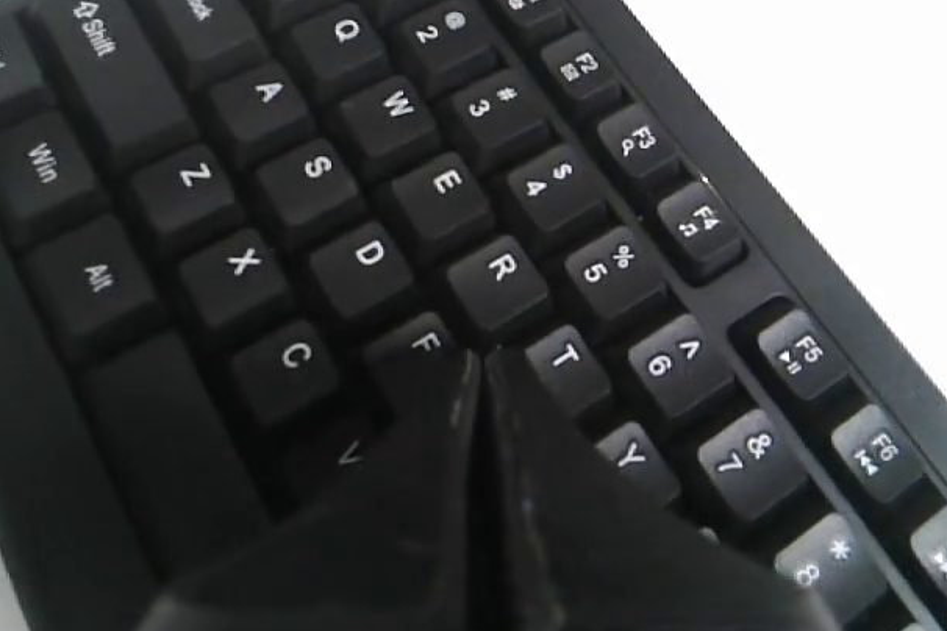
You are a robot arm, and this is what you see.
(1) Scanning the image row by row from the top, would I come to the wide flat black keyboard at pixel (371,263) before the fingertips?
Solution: yes
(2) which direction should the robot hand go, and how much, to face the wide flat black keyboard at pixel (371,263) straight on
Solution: 1.8 cm left and 2.2 cm up
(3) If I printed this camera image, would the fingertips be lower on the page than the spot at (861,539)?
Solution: no
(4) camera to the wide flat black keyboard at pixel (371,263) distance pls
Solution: 13.2 cm
